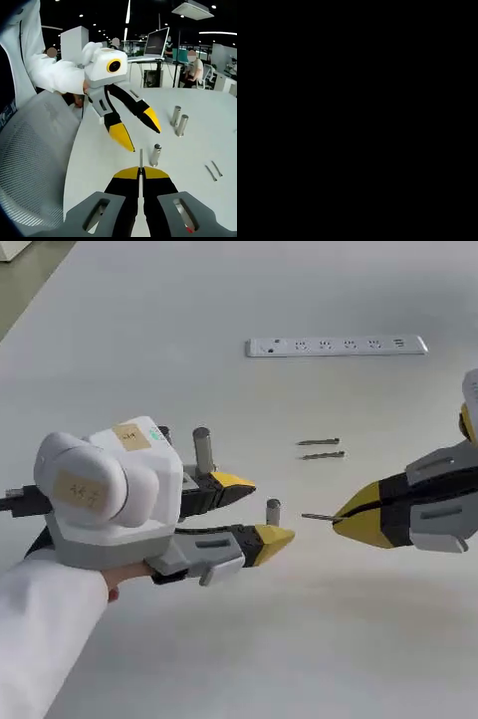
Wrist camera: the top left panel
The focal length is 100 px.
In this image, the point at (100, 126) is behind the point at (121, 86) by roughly 13.1 cm.
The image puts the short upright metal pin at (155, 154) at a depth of 17.5 cm.
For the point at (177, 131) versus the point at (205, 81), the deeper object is the point at (205, 81).
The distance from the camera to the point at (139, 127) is 31.0 cm.
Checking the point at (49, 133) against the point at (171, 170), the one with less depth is the point at (171, 170).
